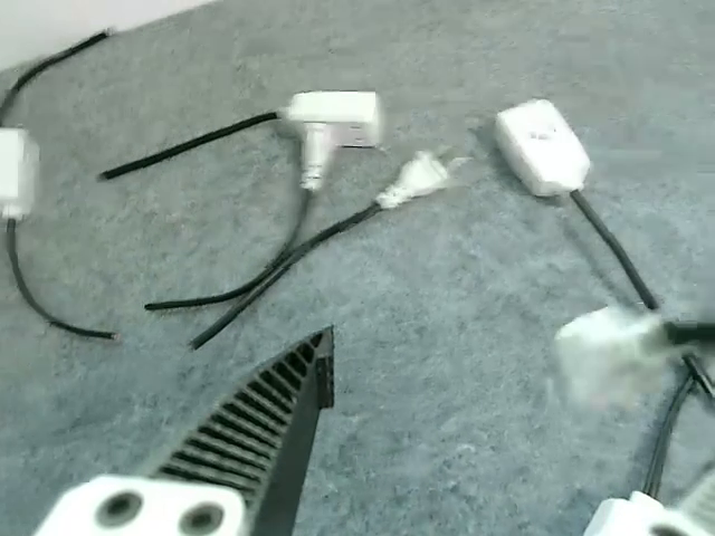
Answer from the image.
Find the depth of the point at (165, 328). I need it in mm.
276 millimetres

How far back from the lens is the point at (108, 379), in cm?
26.9 centimetres

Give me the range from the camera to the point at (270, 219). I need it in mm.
295 millimetres

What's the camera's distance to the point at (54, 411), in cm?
26.6 centimetres

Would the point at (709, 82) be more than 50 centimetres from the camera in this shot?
no

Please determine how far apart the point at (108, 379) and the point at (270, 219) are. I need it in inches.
4.8 inches

